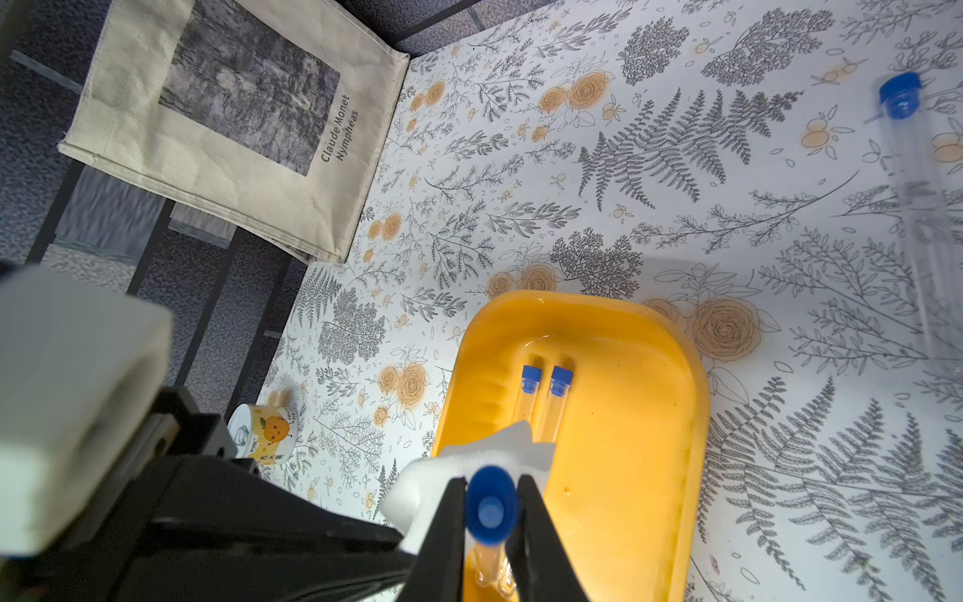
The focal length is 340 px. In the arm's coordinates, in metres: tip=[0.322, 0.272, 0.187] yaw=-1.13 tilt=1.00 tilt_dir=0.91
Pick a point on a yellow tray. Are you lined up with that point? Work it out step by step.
Yellow tray: at (627, 471)
Where the gripper would land if lowered straight down: (488, 495)
Error right in the image ≈ -0.006 m (as if seen from straight overhead; perspective puts the point's pixel right of the landing spot)
Error up in the image ≈ -0.001 m
Image right, in the arm's axes = (cos(yaw), sin(yaw)) = (cos(-1.13), sin(-1.13)) = (0.427, -0.904)
Image up, in the arm's axes = (-sin(yaw), cos(yaw)) = (0.904, 0.427)
Move = error right × image right + error up × image up = -0.006 × (0.427, -0.904) + (-0.001) × (0.904, 0.427) = (-0.003, 0.005) m
Goal = tip + move = (0.322, 0.272) + (-0.003, 0.005) = (0.319, 0.277) m
Distance to move = √((-0.003)² + 0.005²) = 0.006 m
Lined up (within 0.02 m)? 0.006 < 0.02, so yes
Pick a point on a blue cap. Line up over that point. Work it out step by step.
Blue cap: at (489, 496)
Where the gripper would land if lowered straight down: (488, 495)
Error right in the image ≈ 0.005 m
Error up in the image ≈ 0.001 m
Image right, in the arm's axes = (cos(yaw), sin(yaw)) = (cos(-1.13), sin(-1.13)) = (0.427, -0.904)
Image up, in the arm's axes = (-sin(yaw), cos(yaw)) = (0.904, 0.427)
Move = error right × image right + error up × image up = 0.005 × (0.427, -0.904) + 0.001 × (0.904, 0.427) = (0.003, -0.004) m
Goal = tip + move = (0.322, 0.272) + (0.003, -0.004) = (0.325, 0.268) m
Distance to move = √(0.003² + (-0.004)²) = 0.005 m
Lined up to begin with (within 0.02 m)? 0.005 < 0.02, so yes
